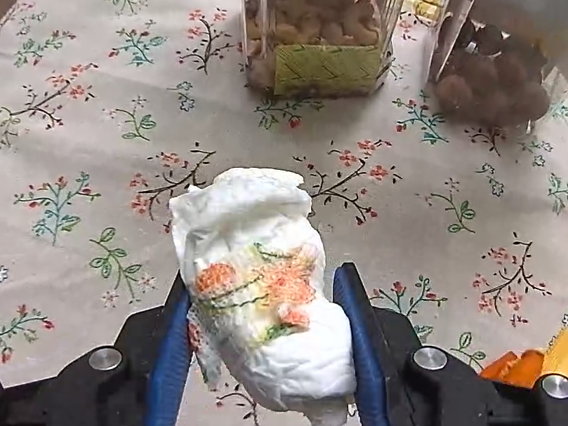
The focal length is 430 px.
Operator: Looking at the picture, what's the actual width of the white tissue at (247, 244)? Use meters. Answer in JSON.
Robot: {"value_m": 0.031}
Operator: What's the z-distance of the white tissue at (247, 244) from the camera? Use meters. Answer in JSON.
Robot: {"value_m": 0.098}
